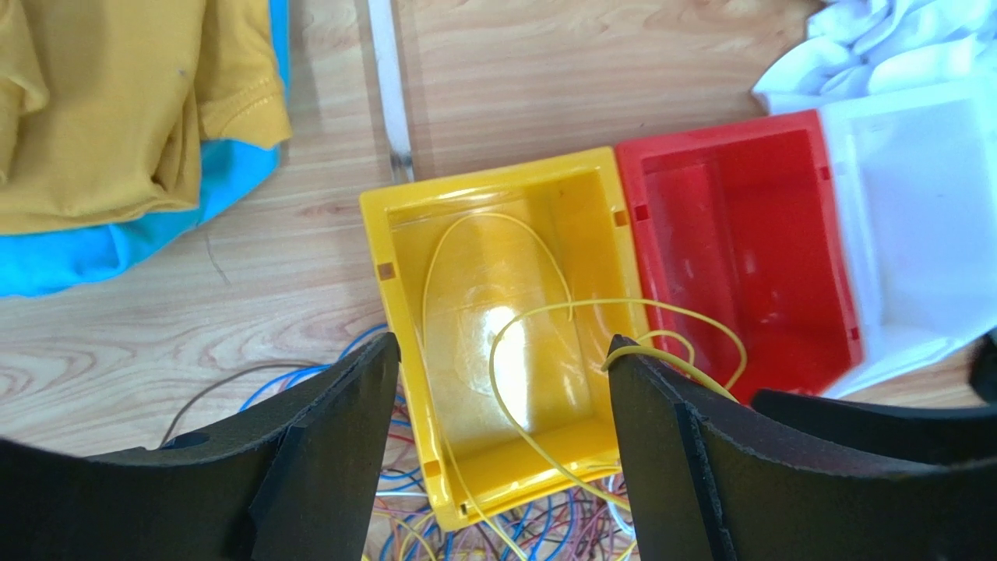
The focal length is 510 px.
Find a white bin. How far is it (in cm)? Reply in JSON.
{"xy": [912, 146], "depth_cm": 33.2}
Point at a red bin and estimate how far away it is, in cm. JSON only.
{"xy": [728, 188], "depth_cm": 33.4}
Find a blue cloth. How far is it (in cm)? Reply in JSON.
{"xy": [53, 259], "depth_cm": 20.6}
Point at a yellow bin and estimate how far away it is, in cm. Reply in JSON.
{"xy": [514, 232], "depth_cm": 30.5}
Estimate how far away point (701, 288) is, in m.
0.337
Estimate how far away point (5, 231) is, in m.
0.198
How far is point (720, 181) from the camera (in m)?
0.337
